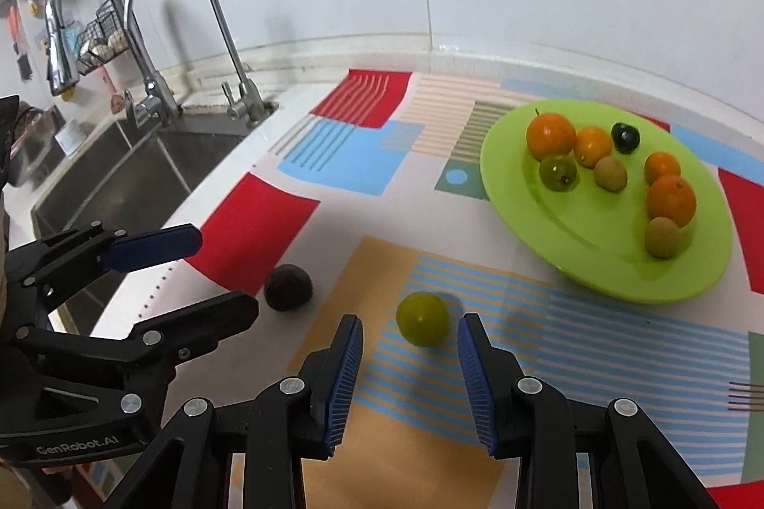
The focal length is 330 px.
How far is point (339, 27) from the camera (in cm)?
34.9
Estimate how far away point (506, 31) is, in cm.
28.6
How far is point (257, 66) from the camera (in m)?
0.425
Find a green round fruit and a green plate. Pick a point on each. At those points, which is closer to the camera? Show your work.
Green round fruit: at (421, 314), depth ~ 16.0 cm
Green plate: at (586, 229), depth ~ 20.1 cm
Comparison: 16.0 < 20.1
Closer to the camera: green round fruit
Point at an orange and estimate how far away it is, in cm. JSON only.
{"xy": [669, 195], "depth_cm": 17.7}
